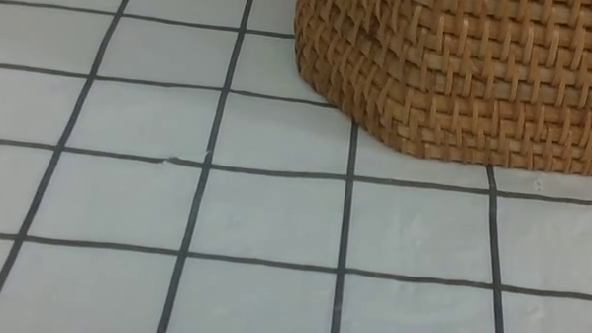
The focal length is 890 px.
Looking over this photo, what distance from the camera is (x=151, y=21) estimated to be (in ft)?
1.260

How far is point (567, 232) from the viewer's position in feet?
1.001

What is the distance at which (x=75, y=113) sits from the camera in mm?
336

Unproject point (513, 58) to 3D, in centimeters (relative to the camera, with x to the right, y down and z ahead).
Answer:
(7.0, -3.4, 28.6)

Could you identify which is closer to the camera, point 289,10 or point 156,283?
point 156,283

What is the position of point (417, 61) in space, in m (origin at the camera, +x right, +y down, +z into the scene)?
(0.040, -0.034, 0.292)

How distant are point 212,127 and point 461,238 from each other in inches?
4.00

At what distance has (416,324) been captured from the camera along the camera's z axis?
10.68 inches

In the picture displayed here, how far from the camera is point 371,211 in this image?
1.006 feet

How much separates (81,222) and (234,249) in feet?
0.166

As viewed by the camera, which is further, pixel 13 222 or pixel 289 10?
pixel 289 10

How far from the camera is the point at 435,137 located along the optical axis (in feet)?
1.031

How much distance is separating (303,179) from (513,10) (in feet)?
0.305

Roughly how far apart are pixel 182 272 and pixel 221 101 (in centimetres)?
8.8

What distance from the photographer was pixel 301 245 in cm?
29.3

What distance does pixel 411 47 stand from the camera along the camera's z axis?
289mm

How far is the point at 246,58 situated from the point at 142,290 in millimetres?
126

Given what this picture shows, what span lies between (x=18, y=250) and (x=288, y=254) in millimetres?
84

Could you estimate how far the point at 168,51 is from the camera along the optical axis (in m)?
0.369

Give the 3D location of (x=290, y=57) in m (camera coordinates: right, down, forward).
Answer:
(-0.002, -0.044, 0.370)
